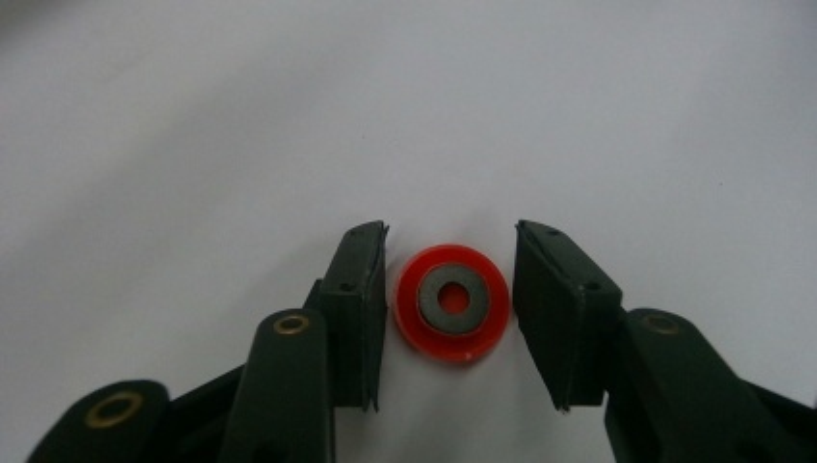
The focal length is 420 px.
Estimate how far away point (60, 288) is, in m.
0.105
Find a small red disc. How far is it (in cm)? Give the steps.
Location: (451, 348)
Endpoints: (434, 355), (470, 249)
Apparent size = √((470 − 434)² + (355 − 249)²) = 112 px
Physical size ≈ 2.8 cm
Depth = focal length × physical size ÷ apparent size = 420 × 2.8 ÷ 112 = 10.5 cm
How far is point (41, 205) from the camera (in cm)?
11.3
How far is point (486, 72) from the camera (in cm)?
14.0
